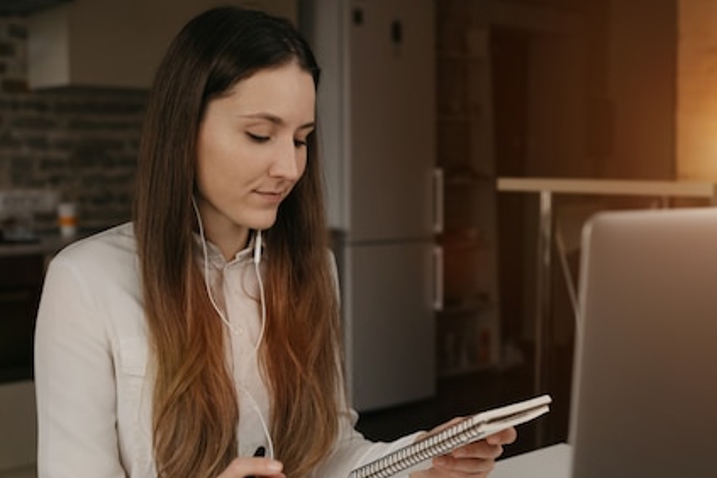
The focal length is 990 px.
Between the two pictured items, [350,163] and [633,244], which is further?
[350,163]

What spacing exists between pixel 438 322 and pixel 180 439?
4490 mm

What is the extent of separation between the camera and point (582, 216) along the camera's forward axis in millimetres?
4010

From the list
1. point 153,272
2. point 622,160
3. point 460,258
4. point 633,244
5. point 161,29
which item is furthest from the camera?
point 622,160

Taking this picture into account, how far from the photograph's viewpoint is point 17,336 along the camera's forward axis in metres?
3.87

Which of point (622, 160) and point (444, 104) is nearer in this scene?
point (444, 104)

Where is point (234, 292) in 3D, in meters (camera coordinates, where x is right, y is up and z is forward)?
(-0.20, -0.08, 1.57)

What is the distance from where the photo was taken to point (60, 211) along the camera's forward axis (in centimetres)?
439

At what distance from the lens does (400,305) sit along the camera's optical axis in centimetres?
515

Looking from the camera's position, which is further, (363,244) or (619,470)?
(363,244)

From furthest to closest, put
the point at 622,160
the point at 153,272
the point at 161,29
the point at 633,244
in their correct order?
the point at 622,160
the point at 161,29
the point at 153,272
the point at 633,244

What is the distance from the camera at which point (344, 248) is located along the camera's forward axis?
193 inches

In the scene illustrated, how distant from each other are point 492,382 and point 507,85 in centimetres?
207

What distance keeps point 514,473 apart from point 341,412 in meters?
0.30

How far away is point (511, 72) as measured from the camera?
664 cm

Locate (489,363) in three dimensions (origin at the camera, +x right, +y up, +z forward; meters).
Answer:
(0.80, -0.77, 6.03)

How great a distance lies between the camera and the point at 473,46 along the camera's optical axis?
592 cm

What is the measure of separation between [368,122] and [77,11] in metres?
1.50

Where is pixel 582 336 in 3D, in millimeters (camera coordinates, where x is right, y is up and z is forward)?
(150, -65, 657)

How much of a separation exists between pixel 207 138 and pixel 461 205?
466cm

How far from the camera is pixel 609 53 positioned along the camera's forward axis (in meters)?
7.03

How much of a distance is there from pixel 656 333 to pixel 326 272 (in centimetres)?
97

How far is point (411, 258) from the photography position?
5185 millimetres
